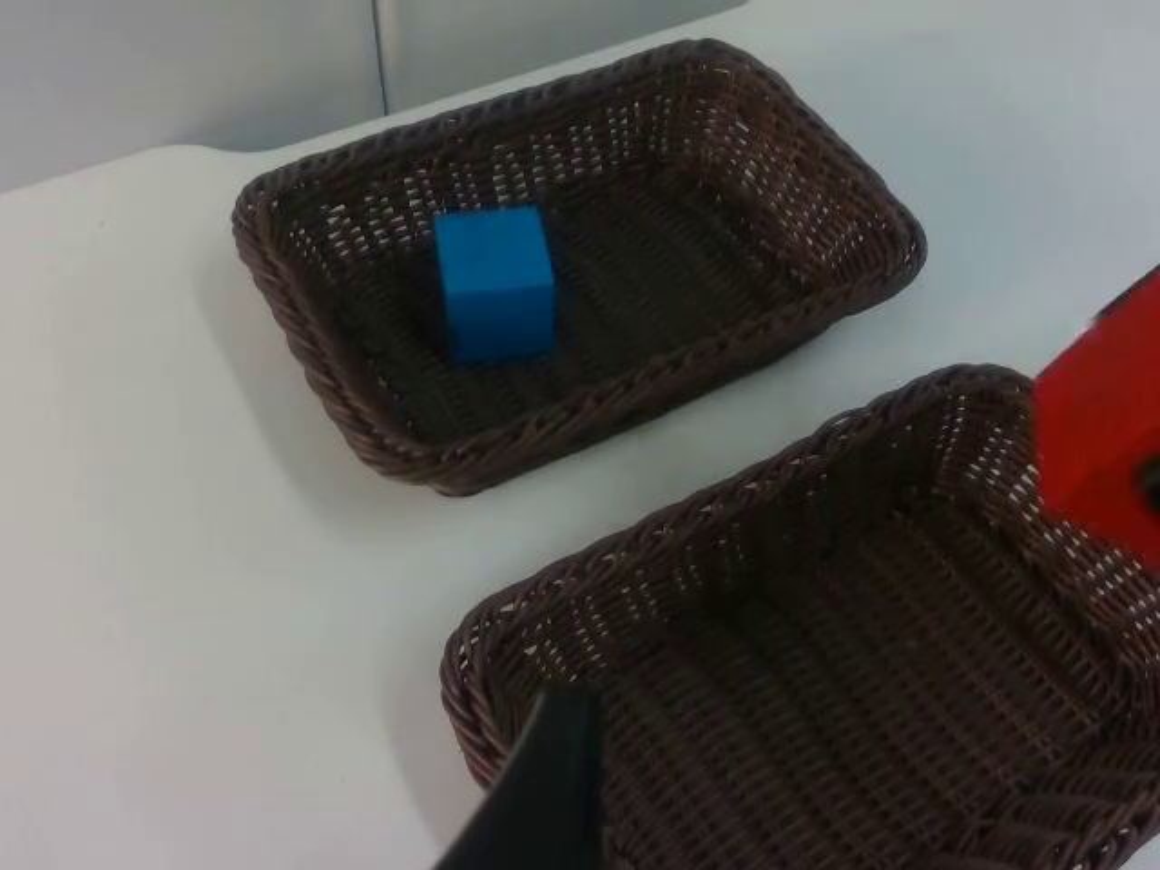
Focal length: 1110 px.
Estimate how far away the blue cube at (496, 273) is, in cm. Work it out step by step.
Physical span: about 6.8 cm
Edges: (488, 211), (507, 357)
Span in the image = sqrt((507 - 488)^2 + (357 - 211)^2) = 147 px
Distance from the camera = focal length * physical span / span in the image = 1110 * 6.8 / 147 = 51.3 cm
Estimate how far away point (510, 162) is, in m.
0.574
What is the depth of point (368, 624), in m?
0.474
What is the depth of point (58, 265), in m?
0.575
